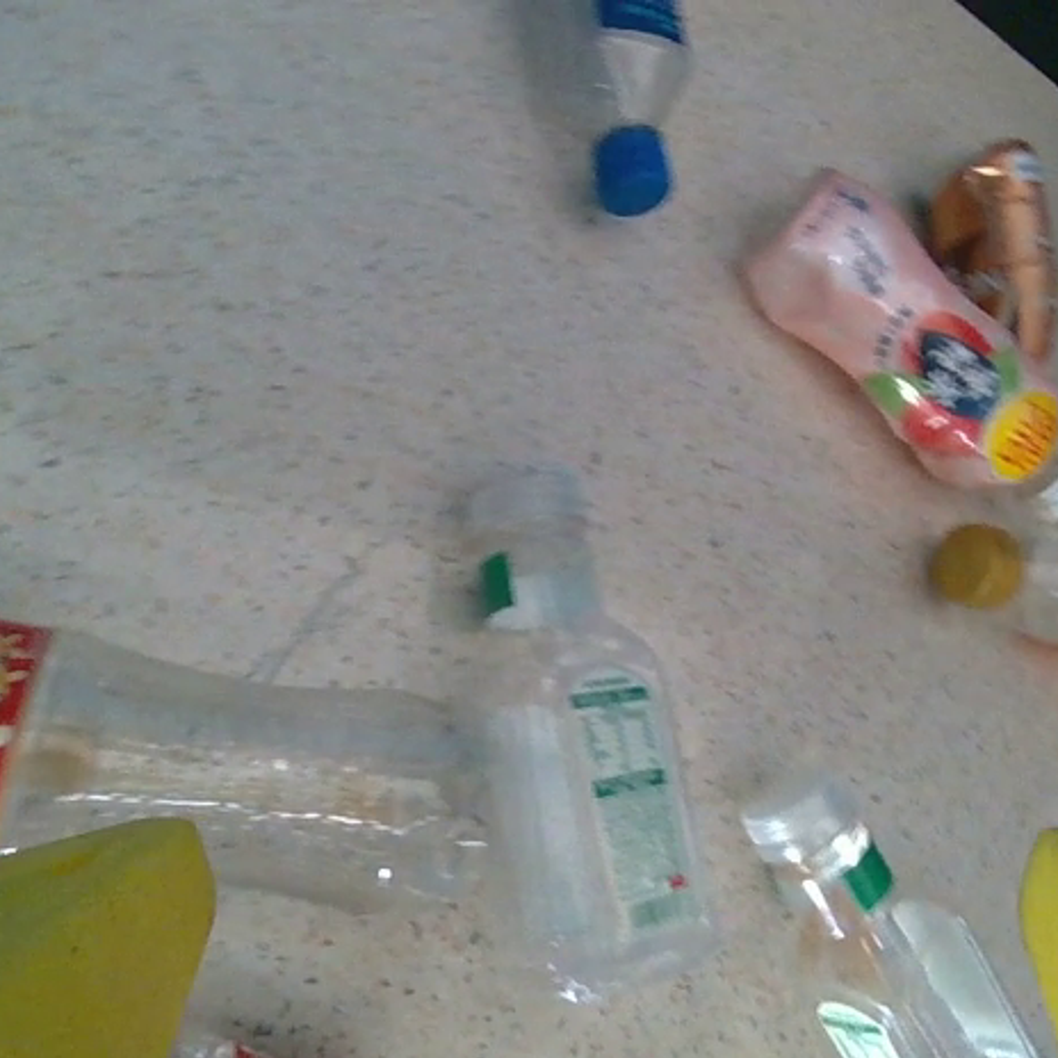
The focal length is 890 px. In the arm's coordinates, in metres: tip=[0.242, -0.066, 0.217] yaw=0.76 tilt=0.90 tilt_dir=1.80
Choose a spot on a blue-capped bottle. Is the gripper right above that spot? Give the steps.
Blue-capped bottle: at (641, 51)
Going straight down, the gripper lands at: (266, 822)
Offset right in the picture ≈ 0.106 m
Offset up in the picture ≈ 0.283 m
Picture right, in the arm's axes = (cos(yaw), sin(yaw)) = (cos(0.76), sin(0.76)) = (0.725, 0.689)
Picture up, in the arm's axes = (-sin(yaw), cos(yaw)) = (-0.689, 0.725)
Move = offset right * picture right + offset up * picture up = 0.106 * (0.725, 0.689) + 0.283 * (-0.689, 0.725) = (-0.118, 0.278) m
New position = tip + move = (0.242, -0.066) + (-0.118, 0.278) = (0.124, 0.212) m
Distance to move = sqrt((-0.118)^2 + 0.278^2) = 0.302 m
Lined up (within 0.02 m)? 0.302 >= 0.02, so no
